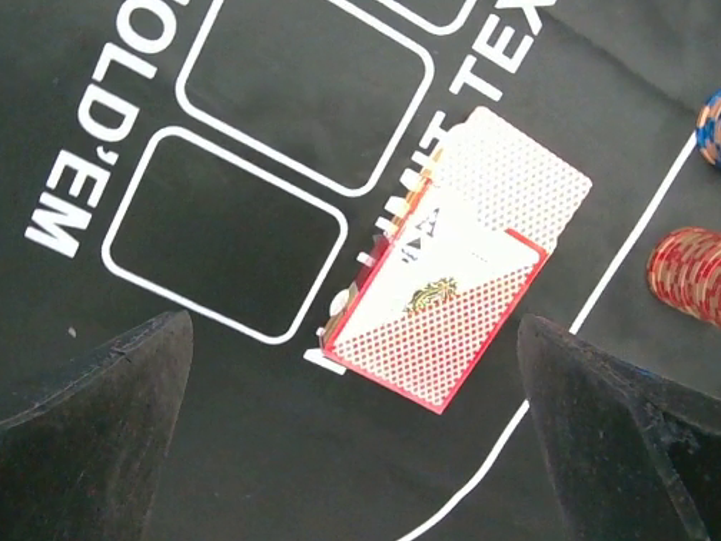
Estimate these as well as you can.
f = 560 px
Are the camera and the deck at 451,262 less than 12 cm apart?
no
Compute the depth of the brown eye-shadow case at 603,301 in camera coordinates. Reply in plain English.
I can't spot any brown eye-shadow case.
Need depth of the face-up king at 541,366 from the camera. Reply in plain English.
There isn't a face-up king in this view.
